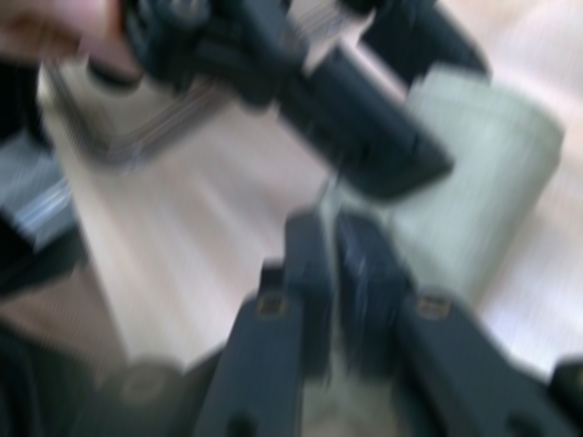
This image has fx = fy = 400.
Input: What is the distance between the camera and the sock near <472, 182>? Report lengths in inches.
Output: 3.6 inches.
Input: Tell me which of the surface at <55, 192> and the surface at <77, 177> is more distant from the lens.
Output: The surface at <55, 192>.
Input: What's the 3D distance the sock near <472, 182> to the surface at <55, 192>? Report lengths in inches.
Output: 55.9 inches.
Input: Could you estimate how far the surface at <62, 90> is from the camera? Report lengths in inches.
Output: 8.9 inches.
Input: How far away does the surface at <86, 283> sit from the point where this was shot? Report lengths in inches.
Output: 10.6 inches.
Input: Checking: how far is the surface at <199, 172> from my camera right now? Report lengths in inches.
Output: 6.5 inches.
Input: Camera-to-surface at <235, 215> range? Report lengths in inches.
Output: 5.8 inches.
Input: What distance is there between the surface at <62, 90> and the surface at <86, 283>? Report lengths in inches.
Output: 5.0 inches.
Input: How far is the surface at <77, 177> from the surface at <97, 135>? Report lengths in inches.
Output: 0.9 inches.
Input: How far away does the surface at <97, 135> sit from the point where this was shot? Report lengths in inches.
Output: 7.7 inches.
